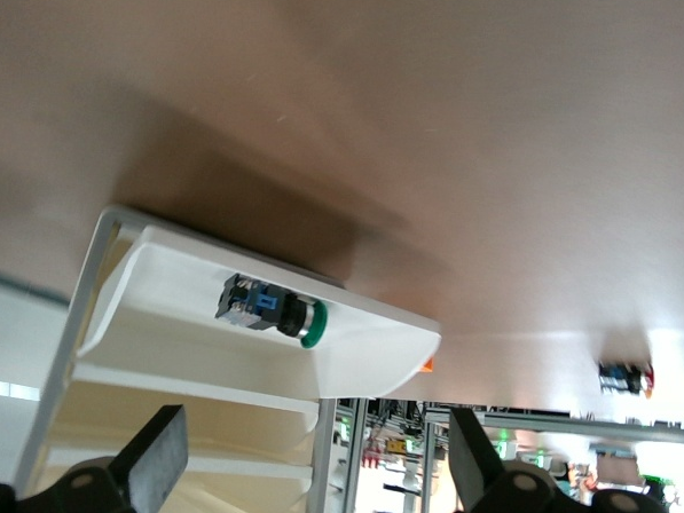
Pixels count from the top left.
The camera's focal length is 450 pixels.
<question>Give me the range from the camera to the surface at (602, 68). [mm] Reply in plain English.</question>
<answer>The range from the camera to the surface at (602, 68) is 216 millimeters.</answer>
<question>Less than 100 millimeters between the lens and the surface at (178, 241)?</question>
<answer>no</answer>
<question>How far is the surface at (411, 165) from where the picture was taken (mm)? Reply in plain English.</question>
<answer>The depth of the surface at (411, 165) is 313 millimeters.</answer>
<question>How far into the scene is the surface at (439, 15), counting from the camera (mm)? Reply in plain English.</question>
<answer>From where the picture was taken, the surface at (439, 15) is about 204 millimeters away.</answer>
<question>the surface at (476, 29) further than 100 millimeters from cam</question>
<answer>yes</answer>
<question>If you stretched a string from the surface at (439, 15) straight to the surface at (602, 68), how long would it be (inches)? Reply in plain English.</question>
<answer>The real-world distance between the surface at (439, 15) and the surface at (602, 68) is approximately 3.4 inches.</answer>
